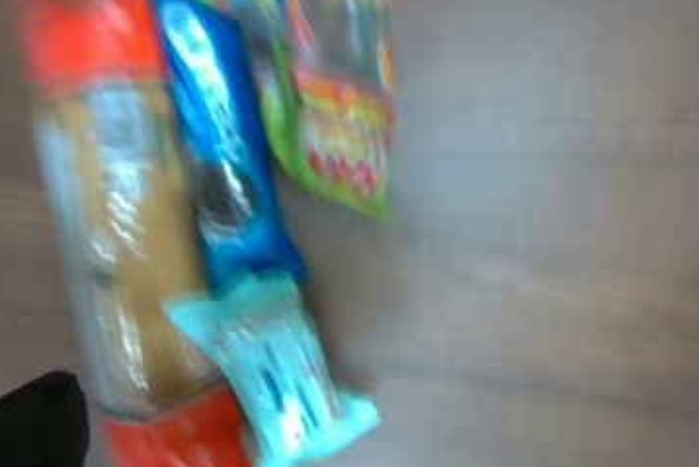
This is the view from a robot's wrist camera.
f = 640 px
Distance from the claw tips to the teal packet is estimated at 10.9 inches.
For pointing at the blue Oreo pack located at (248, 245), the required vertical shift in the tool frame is down.
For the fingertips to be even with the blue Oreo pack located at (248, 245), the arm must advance 9.6 inches.
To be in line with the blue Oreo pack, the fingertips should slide 3.7 inches to the left.
